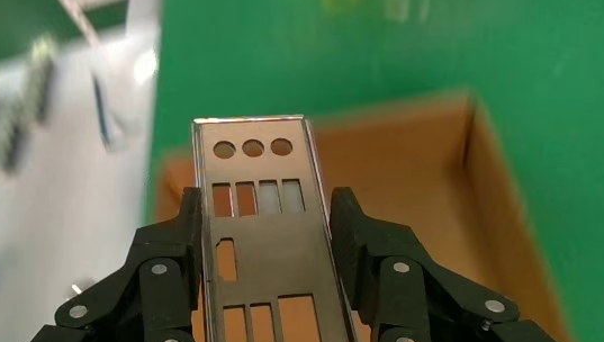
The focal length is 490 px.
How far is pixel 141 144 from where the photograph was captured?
0.510 meters

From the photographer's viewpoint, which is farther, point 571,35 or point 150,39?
point 150,39

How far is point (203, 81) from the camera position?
37.9 cm

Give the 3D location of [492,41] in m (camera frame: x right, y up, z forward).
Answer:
(0.124, 0.086, 0.349)

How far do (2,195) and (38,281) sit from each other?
5.39 inches

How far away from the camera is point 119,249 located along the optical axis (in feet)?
1.456

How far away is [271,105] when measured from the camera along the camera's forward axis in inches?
13.93

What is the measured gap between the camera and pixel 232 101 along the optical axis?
0.362 meters

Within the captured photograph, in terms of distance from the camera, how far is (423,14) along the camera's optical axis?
0.374m

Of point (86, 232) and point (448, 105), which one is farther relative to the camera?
point (86, 232)

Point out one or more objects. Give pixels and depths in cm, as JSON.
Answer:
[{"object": "plate", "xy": [267, 277], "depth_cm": 15.1}]

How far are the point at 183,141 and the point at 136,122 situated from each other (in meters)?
0.205

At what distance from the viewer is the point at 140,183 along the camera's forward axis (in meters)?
0.481

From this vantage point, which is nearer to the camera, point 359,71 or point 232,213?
point 232,213

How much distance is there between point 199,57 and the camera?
395 millimetres

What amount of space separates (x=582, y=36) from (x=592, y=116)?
0.206 ft

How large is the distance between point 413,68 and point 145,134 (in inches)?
11.65

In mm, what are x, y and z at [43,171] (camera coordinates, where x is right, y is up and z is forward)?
(-292, 0, 519)
